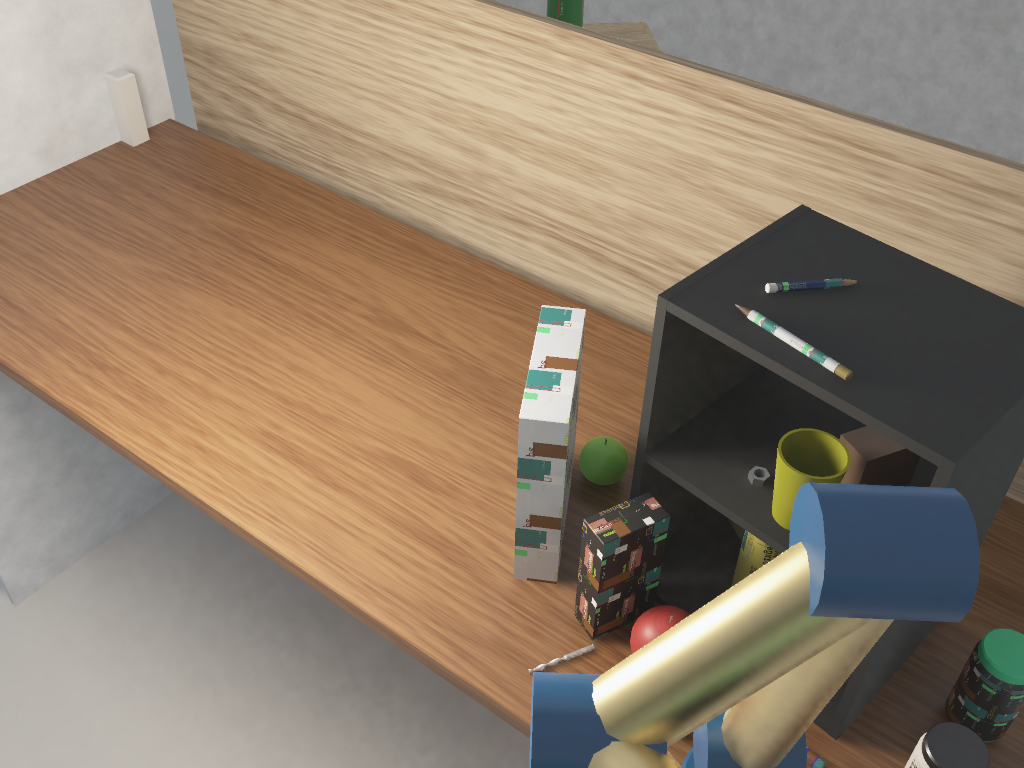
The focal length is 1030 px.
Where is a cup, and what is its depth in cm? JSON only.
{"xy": [809, 460], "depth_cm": 105.6}
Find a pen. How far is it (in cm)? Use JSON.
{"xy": [797, 343], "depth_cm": 93.9}
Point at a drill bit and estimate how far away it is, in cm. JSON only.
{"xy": [565, 657], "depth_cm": 118.6}
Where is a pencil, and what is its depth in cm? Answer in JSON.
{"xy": [808, 285], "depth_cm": 100.9}
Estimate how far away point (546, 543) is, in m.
1.223
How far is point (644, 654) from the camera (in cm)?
70.6
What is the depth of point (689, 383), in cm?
112.7
